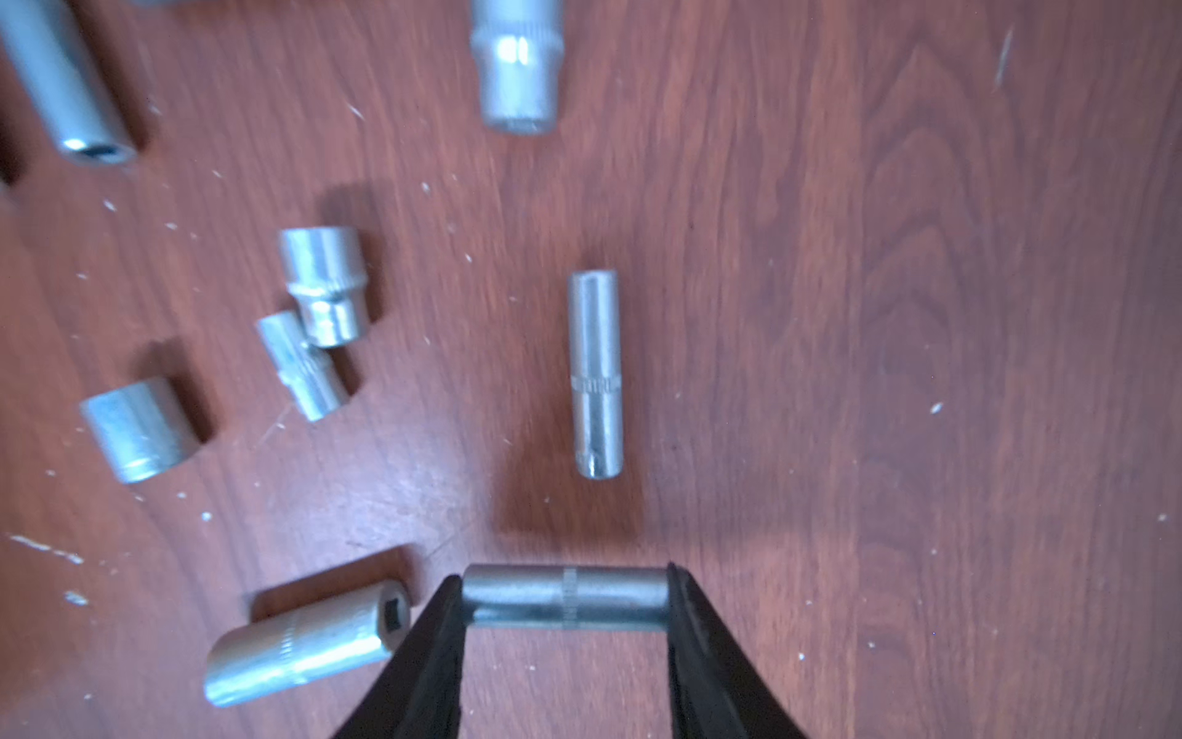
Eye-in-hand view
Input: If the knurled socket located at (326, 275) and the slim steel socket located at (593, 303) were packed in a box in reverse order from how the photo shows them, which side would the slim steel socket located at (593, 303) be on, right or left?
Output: left
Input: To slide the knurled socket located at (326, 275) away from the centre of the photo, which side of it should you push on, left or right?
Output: right
